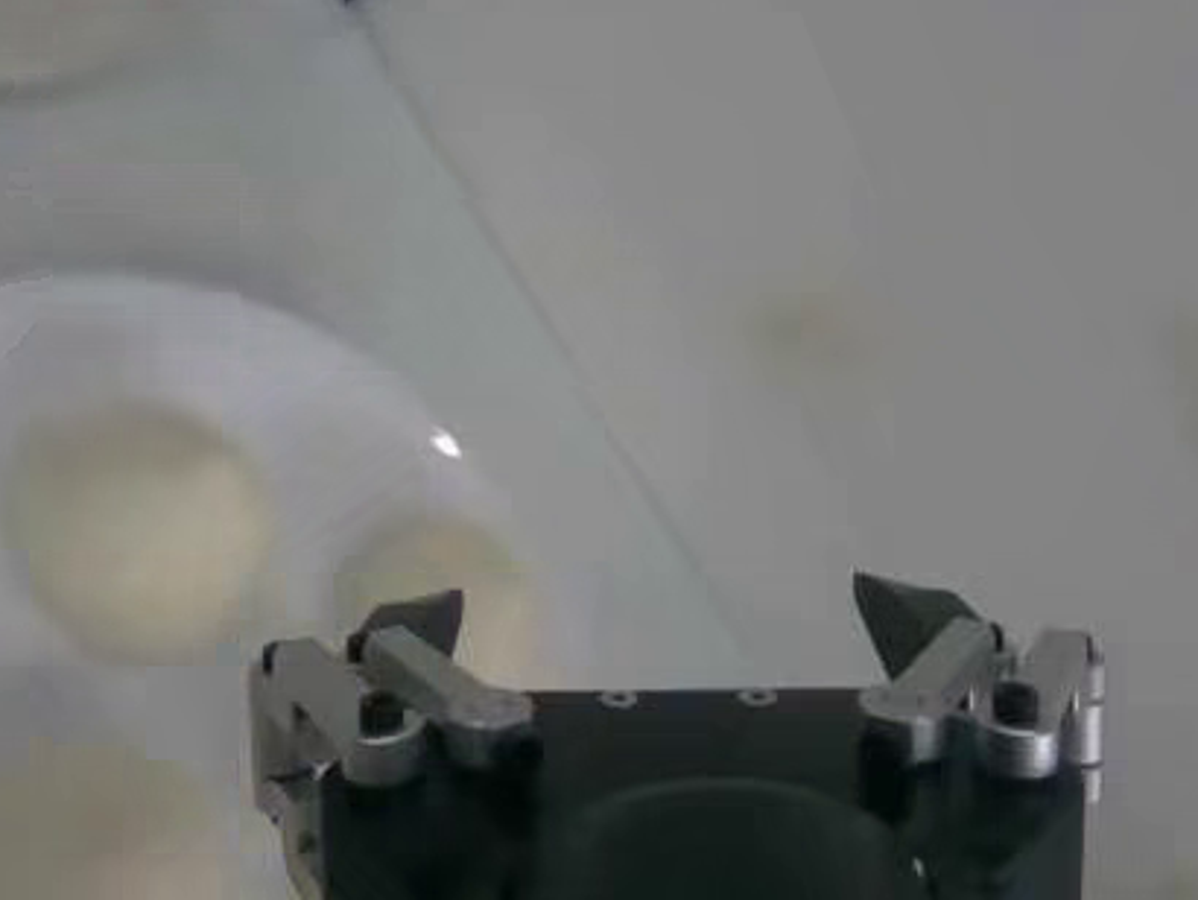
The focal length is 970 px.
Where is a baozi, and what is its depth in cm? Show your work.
Pixel: (132, 527)
Endpoints: (19, 450), (240, 597)
Size in pixels = √((240 − 19)² + (597 − 450)²) = 265 px
Physical size ≈ 8.5 cm
Depth = focal length × physical size / size in pixels = 970 × 8.5 / 265 = 31.1 cm
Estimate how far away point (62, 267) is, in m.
0.36
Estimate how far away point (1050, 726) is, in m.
0.15
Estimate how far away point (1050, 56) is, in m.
0.49
